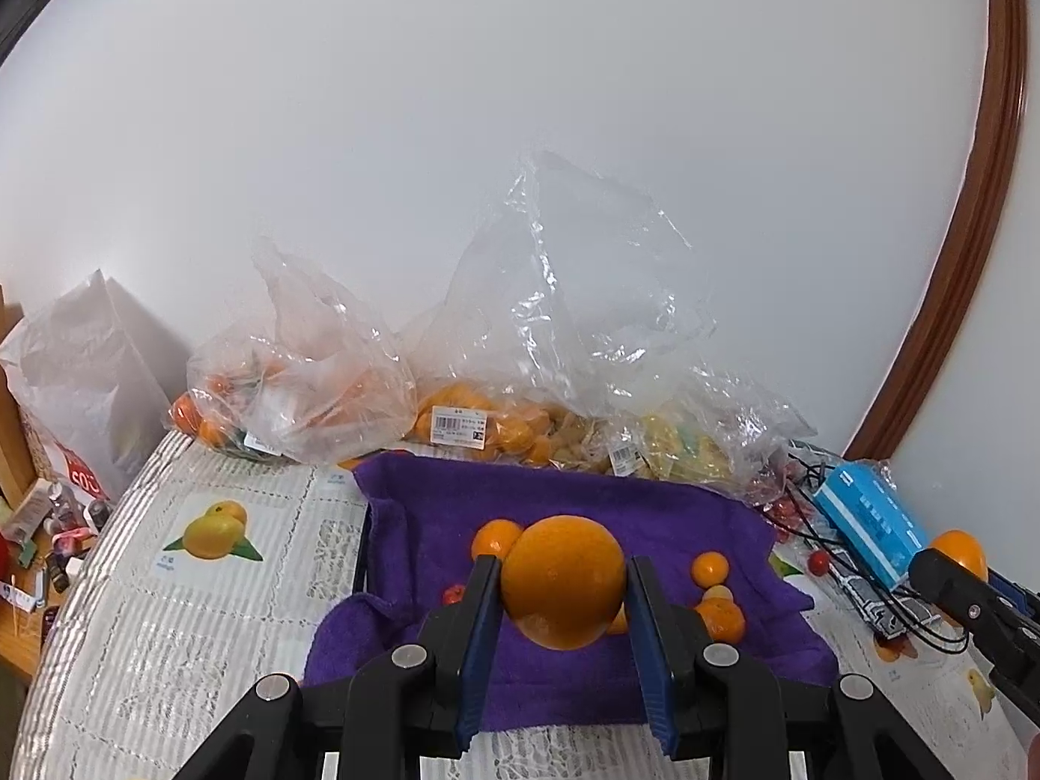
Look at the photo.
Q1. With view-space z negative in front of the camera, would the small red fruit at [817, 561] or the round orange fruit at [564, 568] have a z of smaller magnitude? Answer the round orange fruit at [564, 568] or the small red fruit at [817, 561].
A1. the round orange fruit

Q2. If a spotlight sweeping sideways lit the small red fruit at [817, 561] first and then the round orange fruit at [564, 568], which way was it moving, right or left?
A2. left

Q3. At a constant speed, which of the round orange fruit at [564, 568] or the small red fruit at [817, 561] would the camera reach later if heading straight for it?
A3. the small red fruit

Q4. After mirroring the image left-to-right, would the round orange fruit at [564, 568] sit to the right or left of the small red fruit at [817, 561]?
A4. right

